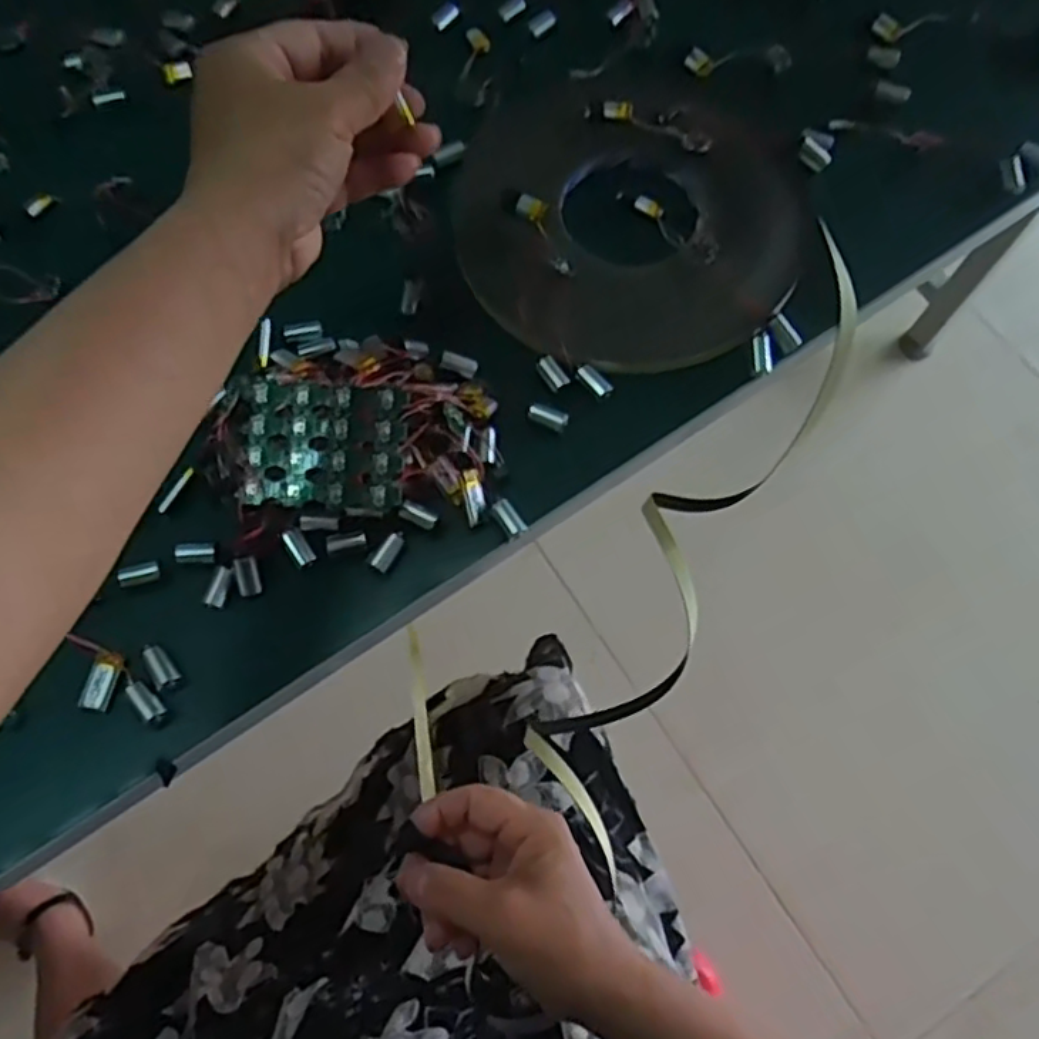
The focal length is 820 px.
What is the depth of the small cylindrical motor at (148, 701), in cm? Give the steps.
Opposite edges: (129, 680), (160, 722)
Physical span ≈ 2.3 cm
Span in pixels = √((160 − 129)² + (722 − 680)²) = 52 px
Distance = focal length × physical span ÷ span in pixels = 820 × 2.3 ÷ 52 = 36.3 cm
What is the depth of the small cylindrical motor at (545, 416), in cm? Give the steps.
Opposite edges: (527, 409), (567, 425)
Physical span ≈ 2.2 cm
Span in pixels = √((567 − 527)² + (425 − 409)²) = 43 px
Distance = focal length × physical span ÷ span in pixels = 820 × 2.2 ÷ 43 = 42.0 cm
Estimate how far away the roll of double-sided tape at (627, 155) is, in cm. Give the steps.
Opposite edges: (450, 216), (806, 216)
Physical span ≈ 19.7 cm
Span in pixels = 806 − 450 = 356 px
Distance = focal length × physical span ÷ span in pixels = 820 × 19.7 ÷ 356 = 45.4 cm
